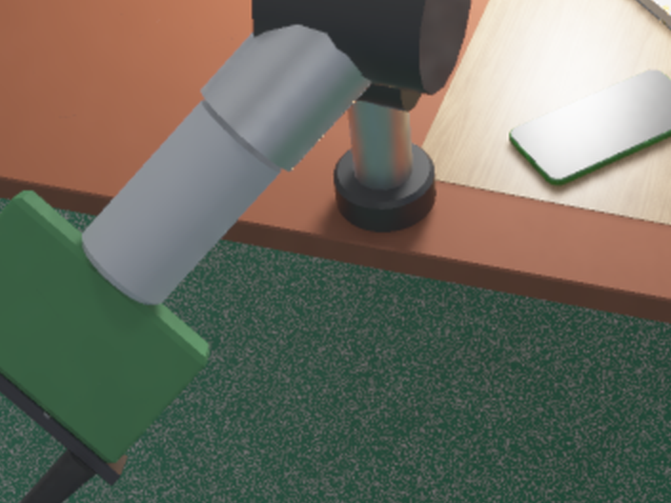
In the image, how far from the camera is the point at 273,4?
512 millimetres

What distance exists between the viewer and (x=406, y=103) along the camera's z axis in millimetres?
1010

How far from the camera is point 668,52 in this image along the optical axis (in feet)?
4.01

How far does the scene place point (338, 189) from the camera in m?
1.10

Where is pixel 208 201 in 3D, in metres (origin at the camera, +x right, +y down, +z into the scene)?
(-0.049, -0.020, 0.526)

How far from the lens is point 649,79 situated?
3.903 ft

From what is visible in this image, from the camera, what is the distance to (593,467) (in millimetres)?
1822

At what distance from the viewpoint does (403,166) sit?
1080 millimetres

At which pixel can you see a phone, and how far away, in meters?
(605, 126), 1.154 meters

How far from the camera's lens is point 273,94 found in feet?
1.69
